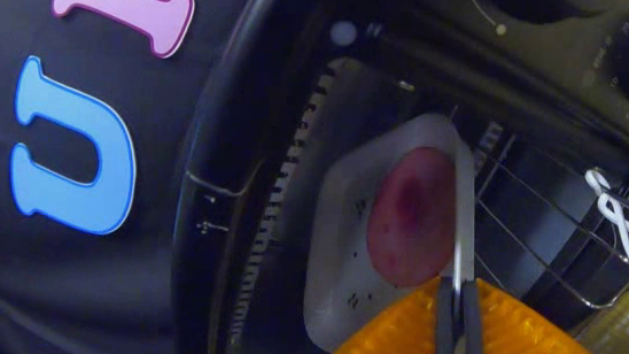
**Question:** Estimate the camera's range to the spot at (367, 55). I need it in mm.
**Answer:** 73 millimetres.

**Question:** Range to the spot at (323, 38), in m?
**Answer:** 0.069 metres.

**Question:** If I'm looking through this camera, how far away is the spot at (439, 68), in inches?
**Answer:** 3.0 inches.

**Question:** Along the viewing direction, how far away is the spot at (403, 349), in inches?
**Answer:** 4.0 inches.

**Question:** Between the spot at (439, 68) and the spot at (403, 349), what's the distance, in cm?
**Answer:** 9.1 centimetres.

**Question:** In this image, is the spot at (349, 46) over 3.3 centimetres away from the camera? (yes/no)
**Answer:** Yes.

